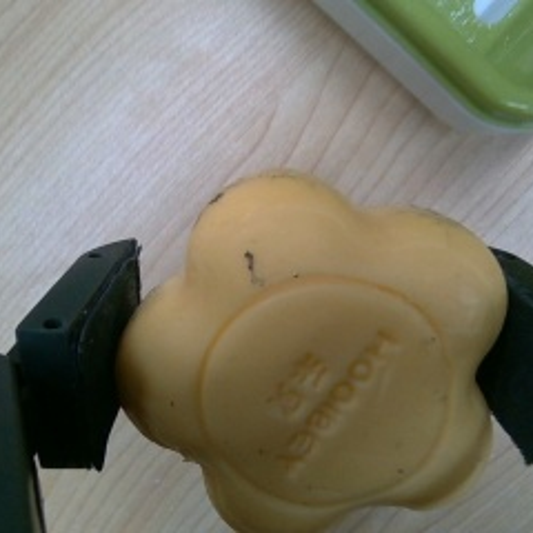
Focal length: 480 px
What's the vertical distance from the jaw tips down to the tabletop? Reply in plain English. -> I'd estimate 4.4 centimeters.
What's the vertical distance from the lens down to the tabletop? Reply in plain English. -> The camera is at 15.3 centimeters.
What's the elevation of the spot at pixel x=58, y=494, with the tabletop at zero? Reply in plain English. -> It's 0.0 centimeters up.
